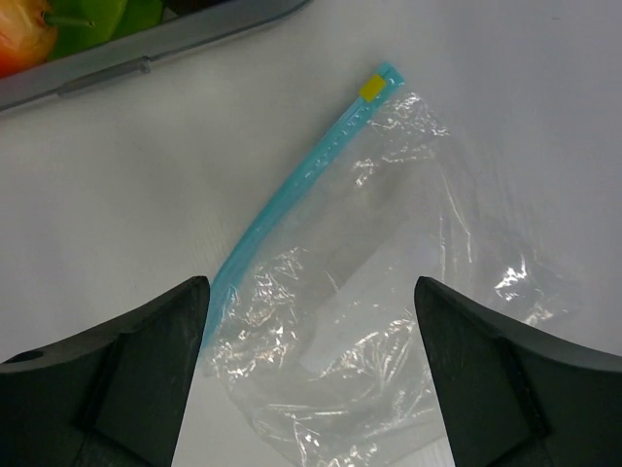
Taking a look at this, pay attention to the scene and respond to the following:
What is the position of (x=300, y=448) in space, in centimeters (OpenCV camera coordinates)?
(-1.0, 15.2, 27.4)

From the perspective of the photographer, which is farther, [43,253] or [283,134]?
[43,253]

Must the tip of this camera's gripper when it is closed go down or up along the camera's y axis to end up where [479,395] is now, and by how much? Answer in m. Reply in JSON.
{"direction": "down", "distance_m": 0.020}

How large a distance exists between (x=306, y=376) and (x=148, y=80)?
21.7 cm

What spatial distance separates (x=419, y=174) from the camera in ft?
0.769

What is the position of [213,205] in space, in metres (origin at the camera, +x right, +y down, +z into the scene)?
(-0.065, -0.020, 0.243)

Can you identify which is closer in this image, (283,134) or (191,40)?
(191,40)

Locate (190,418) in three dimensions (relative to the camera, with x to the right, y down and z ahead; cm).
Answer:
(-9.0, 13.0, 27.2)

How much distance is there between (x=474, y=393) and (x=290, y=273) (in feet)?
0.535

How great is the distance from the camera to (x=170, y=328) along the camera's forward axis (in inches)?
4.41

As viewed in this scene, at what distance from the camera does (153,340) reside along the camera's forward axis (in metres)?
0.100

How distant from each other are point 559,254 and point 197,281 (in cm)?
22.2

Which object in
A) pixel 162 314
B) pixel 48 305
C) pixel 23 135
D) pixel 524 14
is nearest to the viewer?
pixel 162 314

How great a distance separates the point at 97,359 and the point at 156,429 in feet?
0.129

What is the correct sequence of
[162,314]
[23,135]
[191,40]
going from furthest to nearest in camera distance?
[23,135] → [191,40] → [162,314]

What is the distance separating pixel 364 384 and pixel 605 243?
7.09 inches

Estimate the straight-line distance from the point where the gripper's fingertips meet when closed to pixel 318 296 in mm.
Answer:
104

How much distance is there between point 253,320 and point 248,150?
0.112 meters

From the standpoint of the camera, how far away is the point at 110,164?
0.241m

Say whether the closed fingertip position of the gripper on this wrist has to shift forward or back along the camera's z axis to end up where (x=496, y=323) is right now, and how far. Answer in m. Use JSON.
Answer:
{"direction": "back", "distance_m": 0.052}

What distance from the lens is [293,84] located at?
228 mm

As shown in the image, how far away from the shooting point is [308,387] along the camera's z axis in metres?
0.264

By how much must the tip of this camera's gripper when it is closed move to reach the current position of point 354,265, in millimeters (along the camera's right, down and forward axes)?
(27, -2, 97)

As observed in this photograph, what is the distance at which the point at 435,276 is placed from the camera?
0.806 ft

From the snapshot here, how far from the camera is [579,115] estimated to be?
0.736ft

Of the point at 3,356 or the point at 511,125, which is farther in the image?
the point at 3,356

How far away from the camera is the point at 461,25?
218mm
